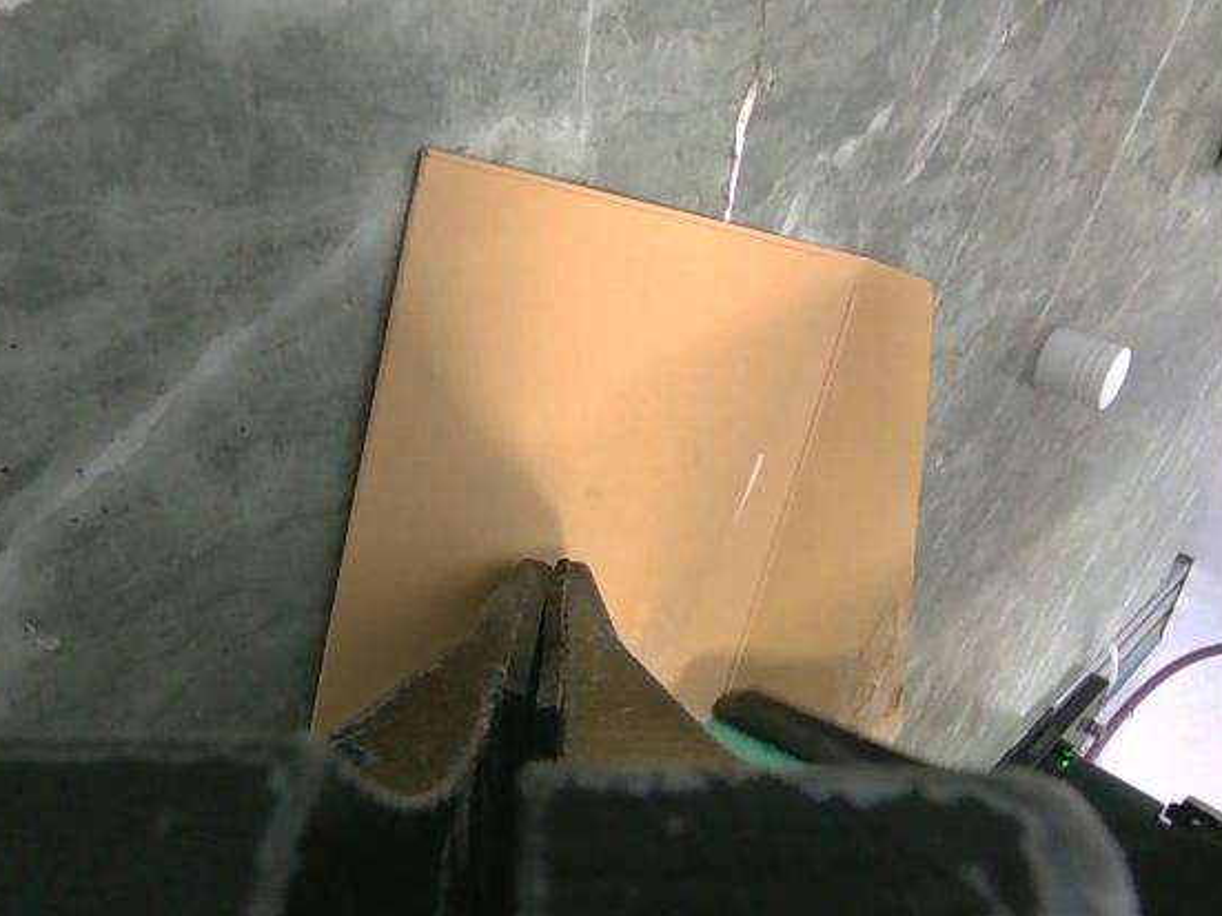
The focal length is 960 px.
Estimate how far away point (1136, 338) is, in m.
0.363
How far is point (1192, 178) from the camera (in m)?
0.333
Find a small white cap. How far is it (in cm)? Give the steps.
Pixel: (1083, 367)
Edges: (1042, 353), (1123, 382)
Apparent span = sqrt((1123 - 1042)**2 + (382 - 353)**2) = 86 px
True span ~ 2.4 cm
Depth = focal length * true span / apparent span = 960 * 2.4 / 86 = 26.8 cm
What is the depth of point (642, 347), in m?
0.149
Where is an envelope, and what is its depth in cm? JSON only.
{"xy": [650, 413], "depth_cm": 15.7}
